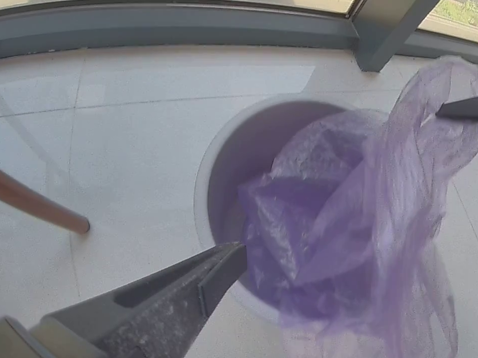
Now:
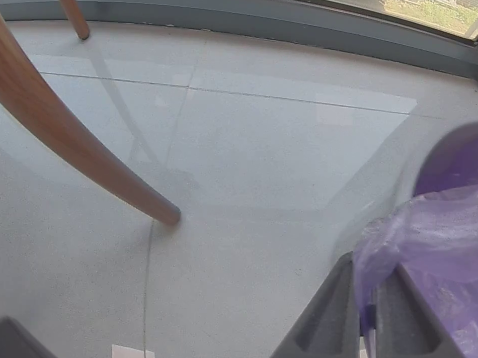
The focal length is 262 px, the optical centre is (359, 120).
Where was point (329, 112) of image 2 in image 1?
[206, 106]
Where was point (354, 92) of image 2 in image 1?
[230, 82]
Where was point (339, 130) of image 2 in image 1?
[217, 121]
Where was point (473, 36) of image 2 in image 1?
[346, 9]
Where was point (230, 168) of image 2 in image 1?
[125, 173]
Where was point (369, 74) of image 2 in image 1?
[243, 62]
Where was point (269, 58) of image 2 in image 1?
[147, 64]
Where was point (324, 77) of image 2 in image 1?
[200, 73]
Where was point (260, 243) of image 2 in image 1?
[161, 232]
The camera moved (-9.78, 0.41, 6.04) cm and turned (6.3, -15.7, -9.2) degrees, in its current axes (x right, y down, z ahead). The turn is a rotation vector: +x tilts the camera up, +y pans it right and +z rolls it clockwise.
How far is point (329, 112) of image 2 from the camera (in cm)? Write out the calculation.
In image 1: (206, 106)
Lens distortion: too large to triangulate
Estimated depth ≈ 44.8 cm
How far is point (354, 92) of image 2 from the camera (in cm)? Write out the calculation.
In image 1: (230, 82)
Lens distortion: too large to triangulate
Estimated depth ≈ 49.1 cm
